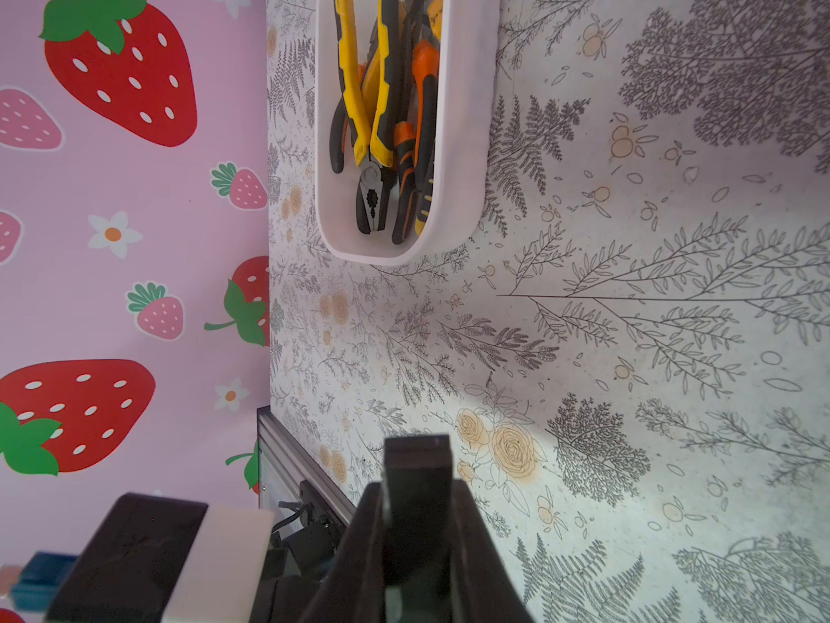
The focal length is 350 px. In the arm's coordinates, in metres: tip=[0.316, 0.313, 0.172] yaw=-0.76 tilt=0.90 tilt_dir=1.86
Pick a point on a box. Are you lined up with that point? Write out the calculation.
Box: pixel (465, 162)
Spot straight below the gripper: (620, 387)
Gap right in the picture ≈ -0.082 m
Gap up in the picture ≈ 0.130 m
Picture right, in the arm's axes = (cos(yaw), sin(yaw)) = (cos(-0.76), sin(-0.76)) = (0.725, -0.689)
Picture up, in the arm's axes = (-sin(yaw), cos(yaw)) = (0.689, 0.725)
Move = gap right × picture right + gap up × picture up = -0.082 × (0.725, -0.689) + 0.130 × (0.689, 0.725) = (0.030, 0.151) m
Goal = tip + move = (0.316, 0.313) + (0.030, 0.151) = (0.346, 0.464) m
Length of the move = √(0.030² + 0.151²) = 0.154 m
Lined up (within 0.02 m)? 0.154 ≥ 0.02, so no
